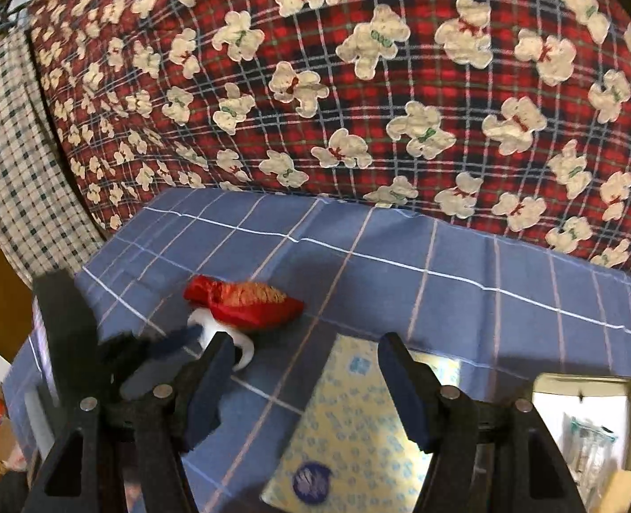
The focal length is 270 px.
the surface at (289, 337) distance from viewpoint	24.8 centimeters
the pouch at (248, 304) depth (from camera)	21.0 centimeters
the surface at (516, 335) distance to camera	20.9 centimeters
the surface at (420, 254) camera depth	30.1 centimeters
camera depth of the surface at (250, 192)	45.1 centimeters
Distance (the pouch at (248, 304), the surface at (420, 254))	20.1 centimeters
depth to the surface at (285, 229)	36.2 centimeters
